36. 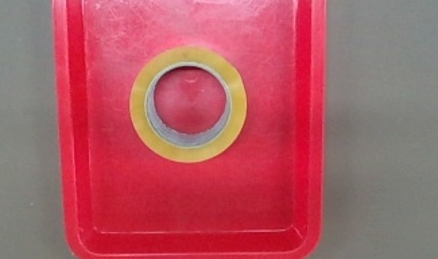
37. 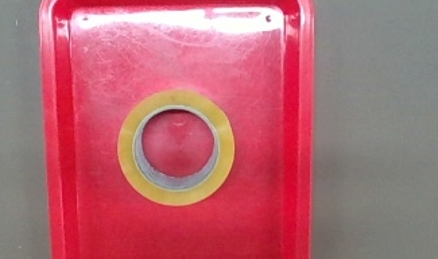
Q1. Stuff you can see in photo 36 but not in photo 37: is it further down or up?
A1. down

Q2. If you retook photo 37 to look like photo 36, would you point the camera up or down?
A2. down

